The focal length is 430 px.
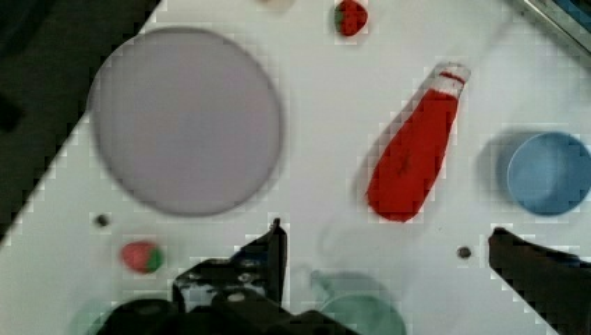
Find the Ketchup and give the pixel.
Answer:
(414,157)

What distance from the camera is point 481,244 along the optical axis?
0.54 meters

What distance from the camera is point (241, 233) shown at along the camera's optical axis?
533 millimetres

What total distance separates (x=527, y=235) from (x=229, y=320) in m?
0.54

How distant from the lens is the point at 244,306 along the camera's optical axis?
9.6 cm

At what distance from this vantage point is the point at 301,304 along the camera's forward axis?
1.733 ft

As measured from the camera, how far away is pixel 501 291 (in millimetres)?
541

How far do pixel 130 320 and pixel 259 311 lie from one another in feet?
0.09

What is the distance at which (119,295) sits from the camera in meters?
0.53

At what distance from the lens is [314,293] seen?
0.53 m

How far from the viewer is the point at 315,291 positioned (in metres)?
0.53

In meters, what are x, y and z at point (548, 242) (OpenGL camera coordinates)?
(0.310, -0.100, -0.544)

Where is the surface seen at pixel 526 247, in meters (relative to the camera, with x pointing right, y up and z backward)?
(0.078, -0.029, -0.150)
